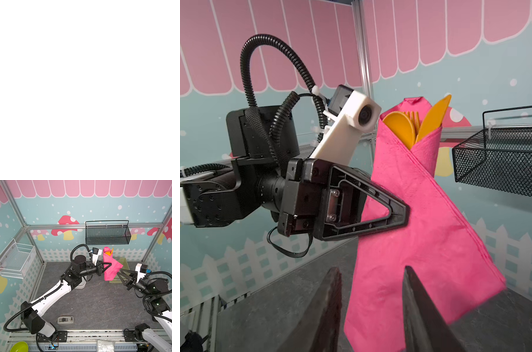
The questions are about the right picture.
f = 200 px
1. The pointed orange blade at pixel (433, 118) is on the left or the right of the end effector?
right
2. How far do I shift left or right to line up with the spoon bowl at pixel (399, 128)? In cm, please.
2.6 centimetres right
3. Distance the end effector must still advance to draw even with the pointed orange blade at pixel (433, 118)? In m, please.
approx. 0.093 metres
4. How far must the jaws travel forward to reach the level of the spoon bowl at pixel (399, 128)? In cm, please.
approx. 10.4 centimetres
